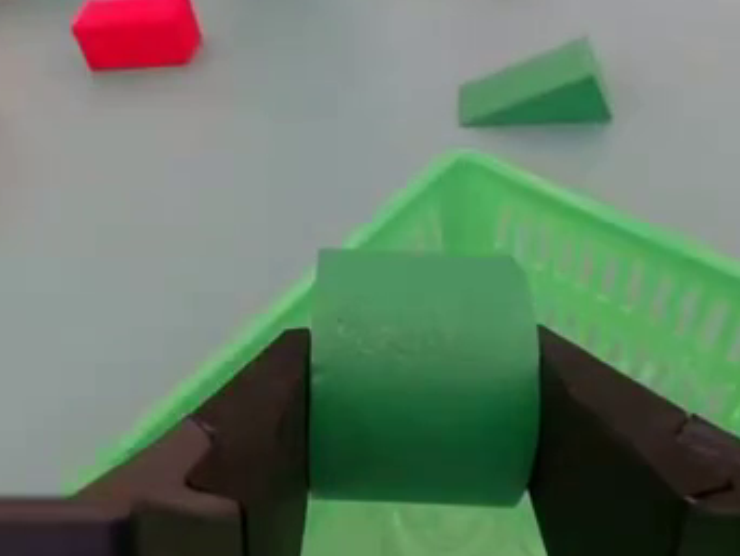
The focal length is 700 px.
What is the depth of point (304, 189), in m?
0.29
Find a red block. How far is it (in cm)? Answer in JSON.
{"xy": [137, 33], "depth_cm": 36.4}
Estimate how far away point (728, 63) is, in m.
0.30
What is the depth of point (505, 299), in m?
0.10
